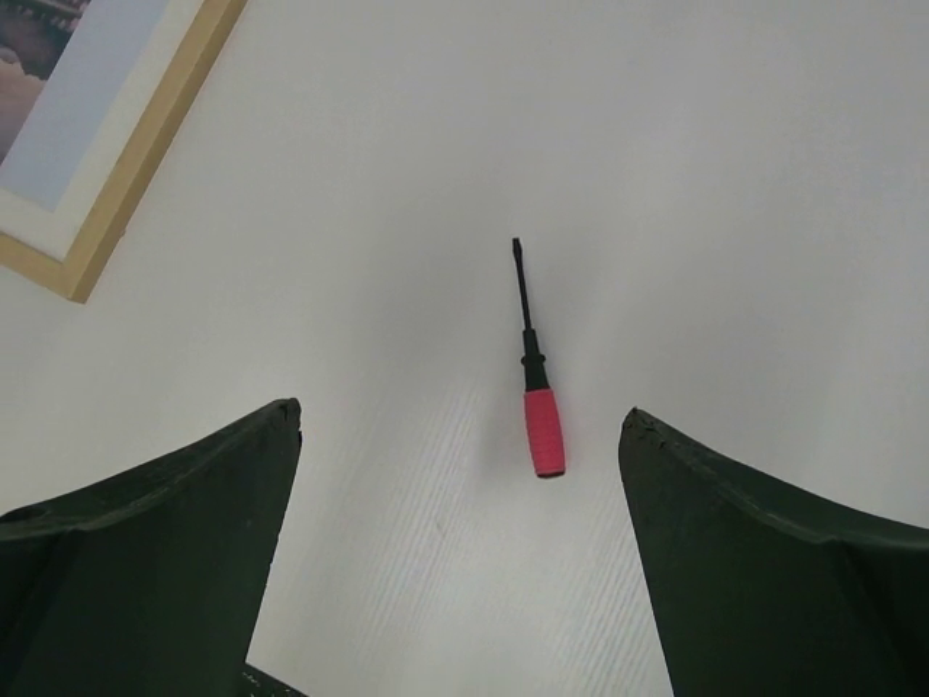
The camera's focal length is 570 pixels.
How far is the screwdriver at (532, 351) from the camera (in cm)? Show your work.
Actual span ≈ 16.0 cm
Opposite edges: (516, 238), (550, 477)
Span in pixels = √((550 - 516)² + (477 - 238)²) = 241 px
Distance = focal length · actual span / span in pixels = 570 · 16.0 / 241 = 37.8 cm
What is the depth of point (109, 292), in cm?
42.6
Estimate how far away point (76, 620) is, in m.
0.065
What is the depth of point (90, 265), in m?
0.422
